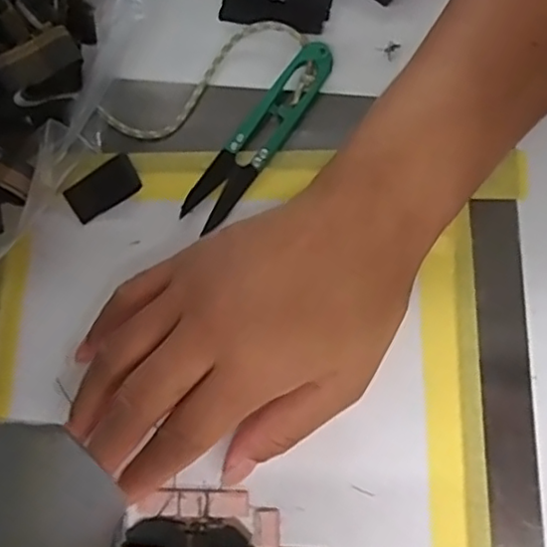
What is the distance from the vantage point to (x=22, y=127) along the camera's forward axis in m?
0.291

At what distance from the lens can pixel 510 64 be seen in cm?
24.5

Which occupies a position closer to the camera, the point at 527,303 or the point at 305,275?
the point at 305,275

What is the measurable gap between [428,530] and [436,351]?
0.072m

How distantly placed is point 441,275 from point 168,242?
126mm

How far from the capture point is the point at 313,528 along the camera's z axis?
268 millimetres

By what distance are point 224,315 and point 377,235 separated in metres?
0.067

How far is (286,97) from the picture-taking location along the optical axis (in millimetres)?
312

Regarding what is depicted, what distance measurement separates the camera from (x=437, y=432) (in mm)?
266

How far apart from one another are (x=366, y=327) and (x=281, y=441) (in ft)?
0.184

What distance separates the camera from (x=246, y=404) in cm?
23.3

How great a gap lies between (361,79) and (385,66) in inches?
0.53

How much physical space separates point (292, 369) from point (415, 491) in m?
0.079

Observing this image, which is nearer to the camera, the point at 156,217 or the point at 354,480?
the point at 354,480

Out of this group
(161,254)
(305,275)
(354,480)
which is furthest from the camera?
(161,254)

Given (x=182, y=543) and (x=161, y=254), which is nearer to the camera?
(x=182, y=543)

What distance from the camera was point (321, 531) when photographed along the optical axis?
26.7 centimetres

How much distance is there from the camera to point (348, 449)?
27.1 cm

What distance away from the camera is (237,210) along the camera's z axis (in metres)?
0.303

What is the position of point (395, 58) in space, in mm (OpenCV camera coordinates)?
(60, -106, 310)

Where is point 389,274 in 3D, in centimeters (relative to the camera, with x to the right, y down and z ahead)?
(4.6, 0.1, 25.1)

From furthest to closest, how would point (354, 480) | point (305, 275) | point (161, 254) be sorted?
1. point (161, 254)
2. point (354, 480)
3. point (305, 275)

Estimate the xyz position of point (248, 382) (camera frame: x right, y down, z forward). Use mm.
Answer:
(-9, 39, 234)
